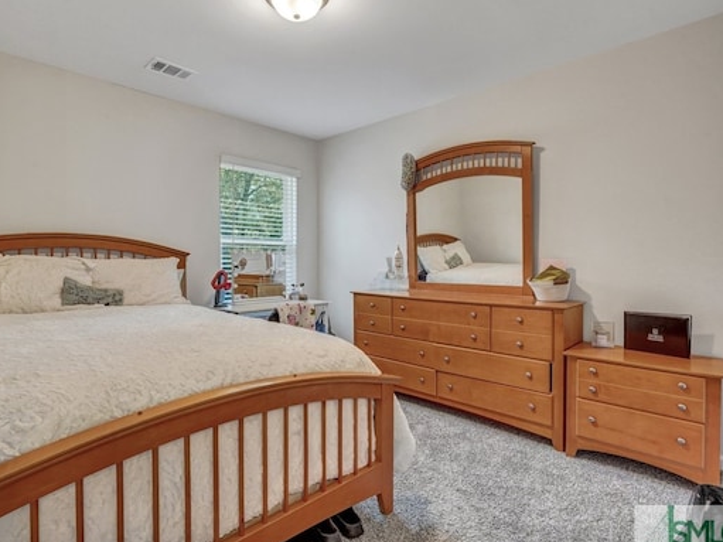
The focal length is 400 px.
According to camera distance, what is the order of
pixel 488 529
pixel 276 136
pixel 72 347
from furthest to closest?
pixel 276 136 → pixel 488 529 → pixel 72 347

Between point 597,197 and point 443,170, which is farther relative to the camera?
point 443,170

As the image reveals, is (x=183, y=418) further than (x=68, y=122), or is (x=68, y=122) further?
(x=68, y=122)

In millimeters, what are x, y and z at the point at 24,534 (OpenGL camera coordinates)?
(-743, -579, -830)

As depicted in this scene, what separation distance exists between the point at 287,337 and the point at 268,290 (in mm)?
2218

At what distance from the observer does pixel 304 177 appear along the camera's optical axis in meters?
4.23

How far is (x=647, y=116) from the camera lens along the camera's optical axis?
2.50m

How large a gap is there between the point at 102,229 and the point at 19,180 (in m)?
0.58

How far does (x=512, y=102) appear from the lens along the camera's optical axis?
9.88ft

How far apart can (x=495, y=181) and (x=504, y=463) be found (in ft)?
6.21

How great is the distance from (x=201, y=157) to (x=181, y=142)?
0.20 meters

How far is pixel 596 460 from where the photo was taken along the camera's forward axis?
234cm

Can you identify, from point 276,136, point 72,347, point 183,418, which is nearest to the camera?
point 183,418

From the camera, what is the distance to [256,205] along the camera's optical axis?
152 inches

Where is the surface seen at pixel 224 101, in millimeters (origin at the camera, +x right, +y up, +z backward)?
(-1140, 1400, -3196)

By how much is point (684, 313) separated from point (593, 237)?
625mm

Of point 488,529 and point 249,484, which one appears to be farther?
point 488,529

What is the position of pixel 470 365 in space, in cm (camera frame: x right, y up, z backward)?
(71, -63, -275)

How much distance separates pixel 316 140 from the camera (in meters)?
4.33

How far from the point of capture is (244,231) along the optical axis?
3.74 metres

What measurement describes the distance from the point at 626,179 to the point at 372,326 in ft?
6.41

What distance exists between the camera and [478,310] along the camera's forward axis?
2719mm

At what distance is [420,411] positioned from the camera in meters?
2.98
